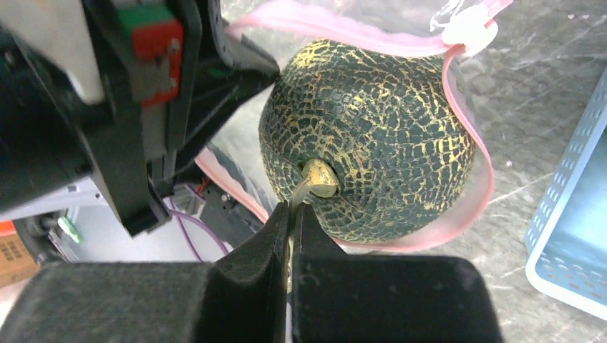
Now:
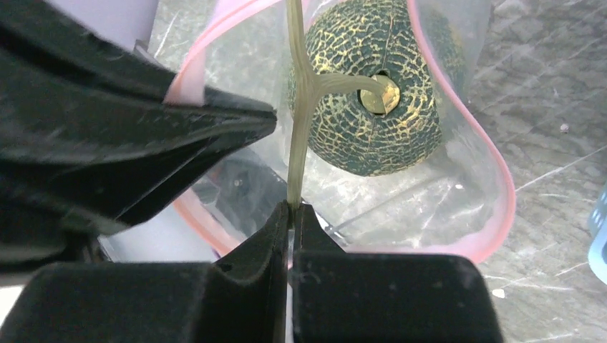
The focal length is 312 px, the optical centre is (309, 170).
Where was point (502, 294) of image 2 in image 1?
hidden
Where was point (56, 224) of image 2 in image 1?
moved
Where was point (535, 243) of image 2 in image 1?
[486, 252]
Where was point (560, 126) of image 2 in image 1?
[506, 163]
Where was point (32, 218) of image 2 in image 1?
moved
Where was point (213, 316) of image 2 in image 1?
on the gripper
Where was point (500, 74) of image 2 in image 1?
hidden
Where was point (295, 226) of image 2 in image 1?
on the gripper
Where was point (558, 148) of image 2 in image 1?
[504, 179]
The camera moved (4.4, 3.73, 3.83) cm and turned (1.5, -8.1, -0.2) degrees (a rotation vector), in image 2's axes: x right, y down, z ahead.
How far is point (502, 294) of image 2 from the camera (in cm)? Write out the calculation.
Same point in image 1: hidden, so can't triangulate
Depth ~ 29.2 cm
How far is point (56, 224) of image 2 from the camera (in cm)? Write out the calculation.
Same point in image 1: it moved, so can't triangulate
Depth ~ 8.6 cm
